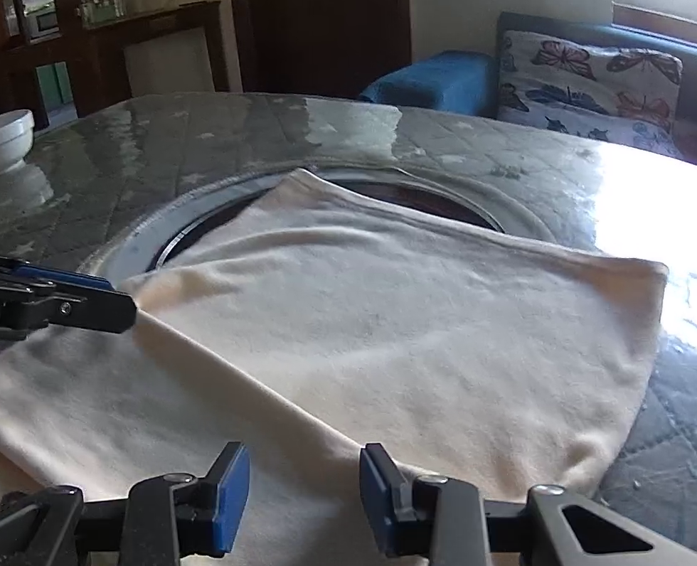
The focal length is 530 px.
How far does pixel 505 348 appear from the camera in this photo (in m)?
0.243

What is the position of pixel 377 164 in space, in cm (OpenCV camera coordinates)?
(2.7, -10.7, 46.7)

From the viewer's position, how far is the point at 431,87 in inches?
49.80

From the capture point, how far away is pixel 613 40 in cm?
148.7

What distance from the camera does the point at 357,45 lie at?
2.203 meters

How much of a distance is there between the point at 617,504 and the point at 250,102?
663 mm

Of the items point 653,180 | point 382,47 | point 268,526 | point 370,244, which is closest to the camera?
point 268,526

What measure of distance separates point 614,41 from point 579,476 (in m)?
1.792

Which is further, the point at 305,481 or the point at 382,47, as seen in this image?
the point at 382,47

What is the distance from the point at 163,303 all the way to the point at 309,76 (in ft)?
7.670

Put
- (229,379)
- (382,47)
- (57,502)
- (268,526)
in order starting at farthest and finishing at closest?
(382,47), (229,379), (268,526), (57,502)

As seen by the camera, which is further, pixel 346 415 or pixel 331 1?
pixel 331 1

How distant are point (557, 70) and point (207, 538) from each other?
174.7 centimetres

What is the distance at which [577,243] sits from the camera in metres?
0.342

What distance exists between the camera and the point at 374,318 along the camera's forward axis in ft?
0.888

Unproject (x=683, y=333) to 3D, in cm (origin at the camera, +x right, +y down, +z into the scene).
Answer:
(19.2, 2.4, 25.6)

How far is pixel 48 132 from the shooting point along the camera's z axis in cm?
68.5

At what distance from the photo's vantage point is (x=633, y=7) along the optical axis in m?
1.669

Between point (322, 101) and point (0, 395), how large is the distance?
0.569 metres

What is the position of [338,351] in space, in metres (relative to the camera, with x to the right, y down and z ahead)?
(-0.004, 0.032, 0.248)

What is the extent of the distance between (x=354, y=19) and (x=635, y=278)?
2220mm

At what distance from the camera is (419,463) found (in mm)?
187

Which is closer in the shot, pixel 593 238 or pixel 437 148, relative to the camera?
pixel 593 238
